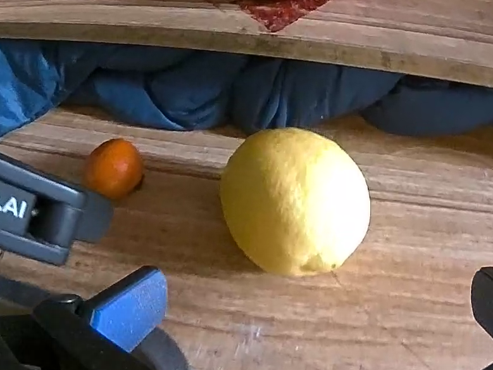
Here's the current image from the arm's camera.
**Toward the small orange fruit near (114, 168): must the lemon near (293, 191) shift left or right in the frame? Answer in JSON.**
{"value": "left"}

**is the lemon less than 3 inches across
Answer in JSON.**
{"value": true}

